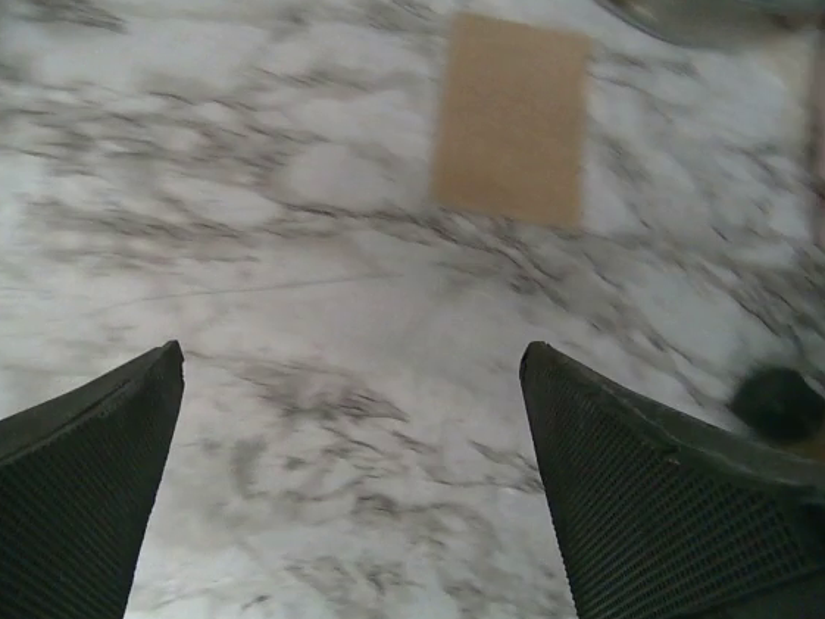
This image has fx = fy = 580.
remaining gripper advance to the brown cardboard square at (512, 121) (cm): 25.0
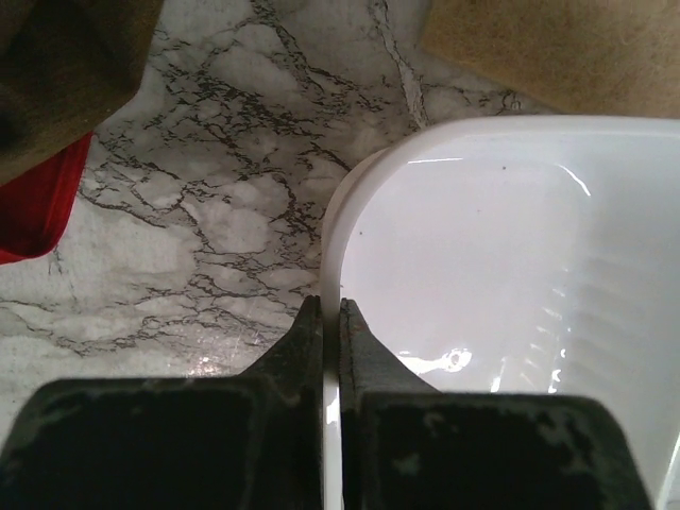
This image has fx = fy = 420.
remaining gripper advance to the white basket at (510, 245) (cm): 5.4
